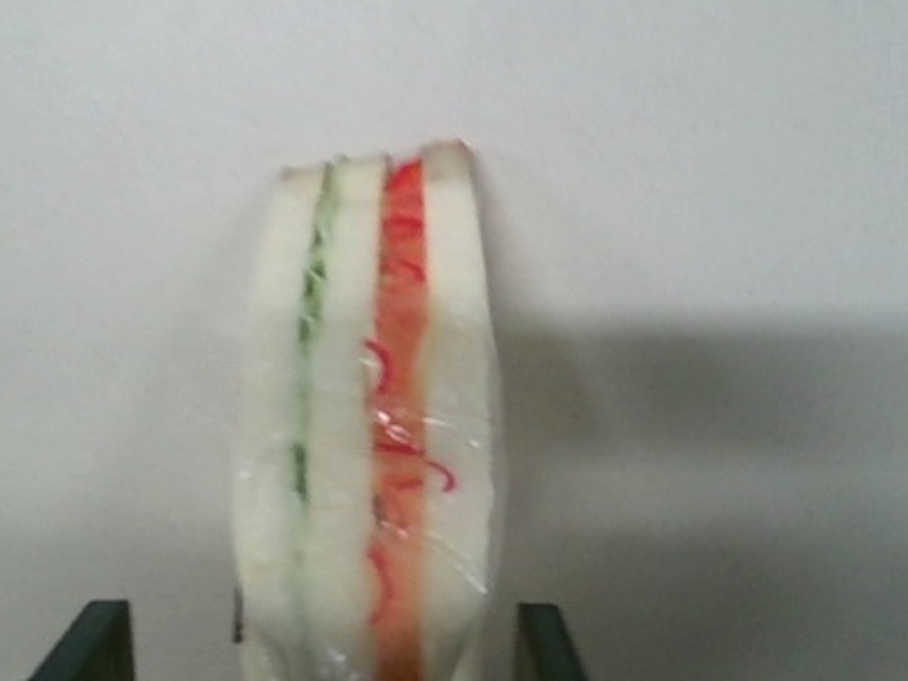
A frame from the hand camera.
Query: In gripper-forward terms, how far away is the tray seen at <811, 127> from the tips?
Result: 60 millimeters.
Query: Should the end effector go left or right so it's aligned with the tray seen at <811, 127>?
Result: Right.
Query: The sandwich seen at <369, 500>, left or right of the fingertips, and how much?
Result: Right: 7 millimeters.
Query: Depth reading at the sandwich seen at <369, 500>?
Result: 164 millimeters.
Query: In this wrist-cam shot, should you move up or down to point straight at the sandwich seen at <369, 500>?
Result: Up.
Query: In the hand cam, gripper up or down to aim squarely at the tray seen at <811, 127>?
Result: Up.
